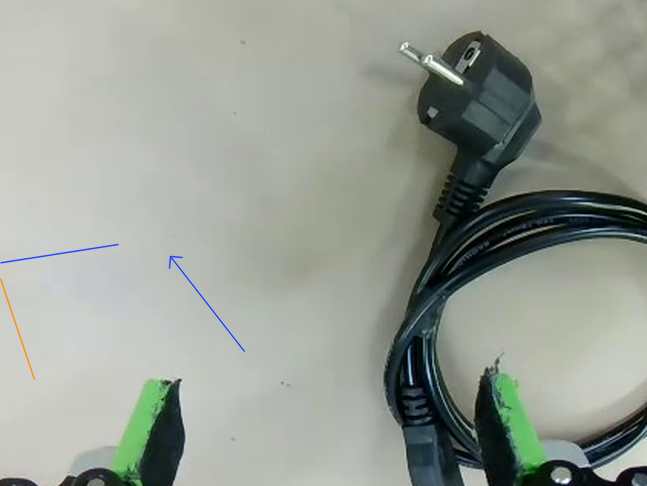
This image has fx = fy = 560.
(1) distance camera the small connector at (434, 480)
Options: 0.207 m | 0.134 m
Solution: 0.207 m
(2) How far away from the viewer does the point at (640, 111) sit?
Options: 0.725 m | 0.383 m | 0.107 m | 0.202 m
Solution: 0.202 m
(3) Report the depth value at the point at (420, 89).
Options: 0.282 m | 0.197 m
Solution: 0.197 m
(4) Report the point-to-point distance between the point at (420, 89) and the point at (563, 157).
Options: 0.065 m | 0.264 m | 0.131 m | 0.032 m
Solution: 0.065 m
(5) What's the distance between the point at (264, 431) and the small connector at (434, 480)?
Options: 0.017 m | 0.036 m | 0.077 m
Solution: 0.077 m
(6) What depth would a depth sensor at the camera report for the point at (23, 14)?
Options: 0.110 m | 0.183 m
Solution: 0.183 m
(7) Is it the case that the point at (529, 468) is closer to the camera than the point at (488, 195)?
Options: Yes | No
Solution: Yes
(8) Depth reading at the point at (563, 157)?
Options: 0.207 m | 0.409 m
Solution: 0.207 m
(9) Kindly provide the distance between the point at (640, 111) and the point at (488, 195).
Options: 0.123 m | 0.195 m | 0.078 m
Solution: 0.078 m
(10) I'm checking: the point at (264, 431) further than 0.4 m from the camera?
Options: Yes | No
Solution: No
